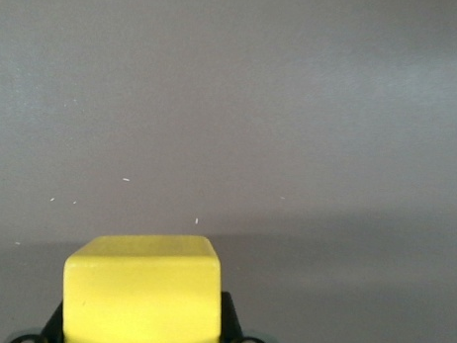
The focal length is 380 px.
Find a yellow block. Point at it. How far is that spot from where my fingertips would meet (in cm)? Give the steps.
Where the fingertips would meet: pixel (151, 312), depth ≈ 16.4 cm
Yellow block: pixel (141, 295), depth ≈ 11.8 cm
Forward = object depth - fingertip depth = 11.8 - 16.4 = -4.6 cm
Right of the fingertips ≈ 0.0 cm
Down from the fingertips ≈ -2.2 cm
Total distance = sqrt(forward^2 + right^2 + down^2) = sqrt((-4.6)^2 + 0.0^2 + (-2.2)^2) = 5.1 cm
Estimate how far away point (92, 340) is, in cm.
11.8
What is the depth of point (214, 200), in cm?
23.5
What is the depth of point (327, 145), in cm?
23.4
